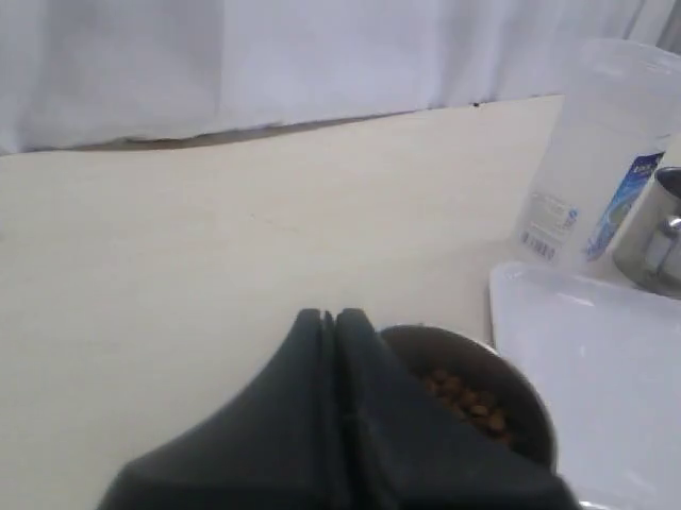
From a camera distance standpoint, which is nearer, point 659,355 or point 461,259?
point 659,355

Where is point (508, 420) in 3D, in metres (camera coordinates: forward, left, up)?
(0.216, -0.069, -0.077)

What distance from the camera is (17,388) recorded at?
0.26 metres

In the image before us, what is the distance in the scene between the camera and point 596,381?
0.33m

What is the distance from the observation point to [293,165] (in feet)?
1.65

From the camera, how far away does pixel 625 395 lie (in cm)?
32.0

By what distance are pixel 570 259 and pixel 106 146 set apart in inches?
15.87

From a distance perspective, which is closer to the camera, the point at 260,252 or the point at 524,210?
the point at 260,252

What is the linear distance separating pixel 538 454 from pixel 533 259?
24.3cm

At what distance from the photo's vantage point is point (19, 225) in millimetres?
363

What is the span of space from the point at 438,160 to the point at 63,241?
1.208 ft

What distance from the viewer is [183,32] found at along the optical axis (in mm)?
454

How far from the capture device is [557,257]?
401 millimetres

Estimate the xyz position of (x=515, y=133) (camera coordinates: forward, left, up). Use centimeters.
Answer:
(67.1, -22.5, 12.4)

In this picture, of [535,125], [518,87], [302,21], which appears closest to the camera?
[302,21]

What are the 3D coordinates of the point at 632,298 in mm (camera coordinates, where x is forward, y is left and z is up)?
(394, -219, -50)

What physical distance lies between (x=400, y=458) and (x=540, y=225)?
37.3 cm

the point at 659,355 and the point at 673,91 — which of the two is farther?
the point at 659,355

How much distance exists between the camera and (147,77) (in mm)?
459

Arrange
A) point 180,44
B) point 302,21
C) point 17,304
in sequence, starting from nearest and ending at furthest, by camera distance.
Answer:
point 17,304 → point 180,44 → point 302,21

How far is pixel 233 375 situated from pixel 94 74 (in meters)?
0.30

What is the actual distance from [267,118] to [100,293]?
0.28 m

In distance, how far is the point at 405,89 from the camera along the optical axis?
2.128ft
